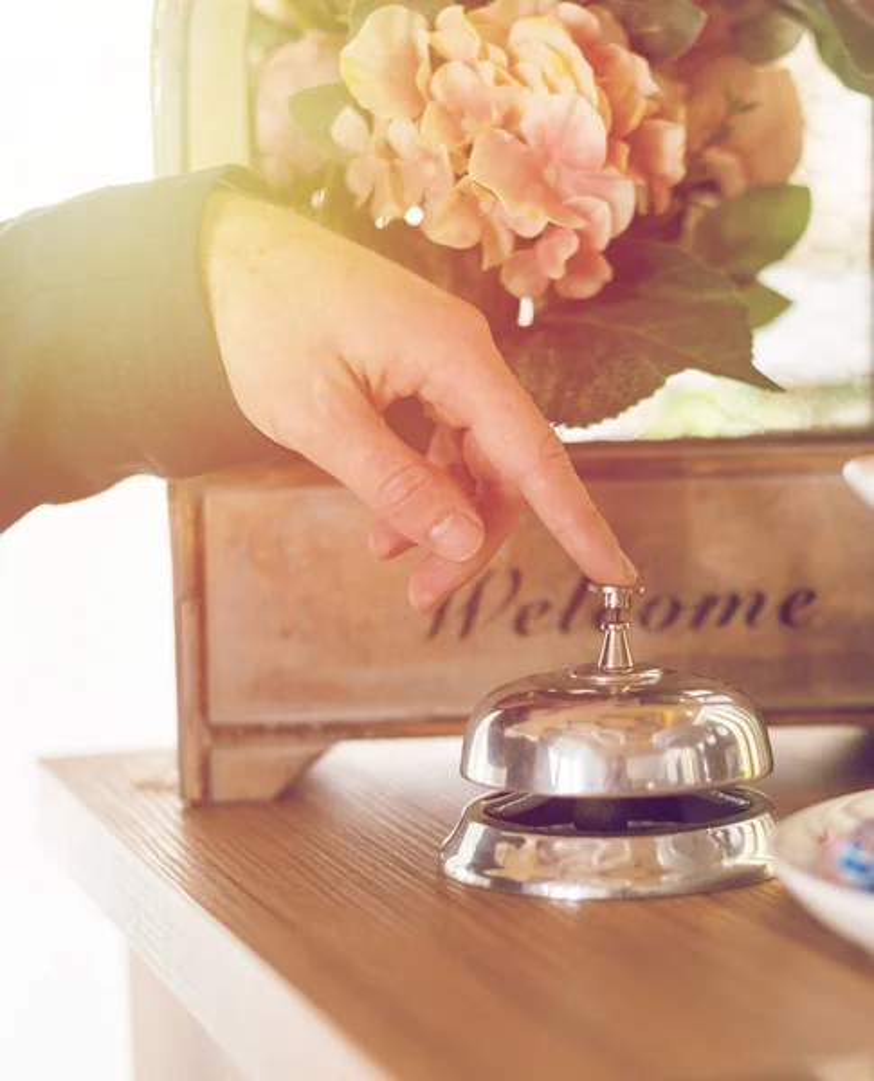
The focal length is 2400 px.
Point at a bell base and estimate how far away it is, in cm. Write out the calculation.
Pixel: (613, 844)
Edge pixels: (440, 854), (768, 840)
Apparent size = √((768 − 440)² + (854 − 840)²) = 328 px
Actual size ≈ 8.4 cm
Distance from the camera = focal length × actual size / apparent size = 2400 × 8.4 / 328 = 61.5 cm
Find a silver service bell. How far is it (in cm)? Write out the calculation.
Pixel: (613, 781)
Edge pixels: (465, 809), (772, 763)
Apparent size = √((772 − 465)² + (809 − 763)²) = 310 px
Actual size ≈ 7.9 cm
Distance from the camera = focal length × actual size / apparent size = 2400 × 7.9 / 310 = 61.2 cm
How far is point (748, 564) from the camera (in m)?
0.737
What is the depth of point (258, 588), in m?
0.731
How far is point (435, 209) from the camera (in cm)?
70.4
